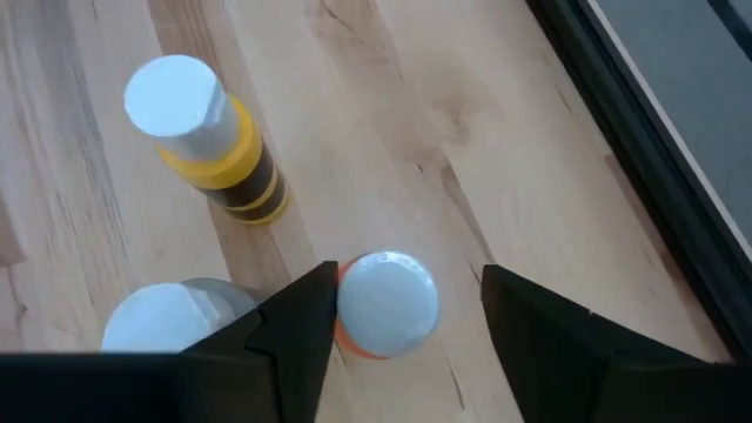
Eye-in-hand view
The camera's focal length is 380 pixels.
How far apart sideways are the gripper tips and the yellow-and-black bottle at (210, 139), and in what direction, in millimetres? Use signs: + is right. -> -61
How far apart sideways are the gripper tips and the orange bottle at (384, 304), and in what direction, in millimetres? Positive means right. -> -8
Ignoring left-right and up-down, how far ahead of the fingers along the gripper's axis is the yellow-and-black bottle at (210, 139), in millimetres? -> 22
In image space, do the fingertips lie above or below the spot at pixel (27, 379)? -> above
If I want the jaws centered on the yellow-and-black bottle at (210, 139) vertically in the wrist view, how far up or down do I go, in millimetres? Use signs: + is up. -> 36
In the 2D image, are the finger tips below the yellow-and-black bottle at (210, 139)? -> yes
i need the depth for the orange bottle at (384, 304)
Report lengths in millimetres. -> 96
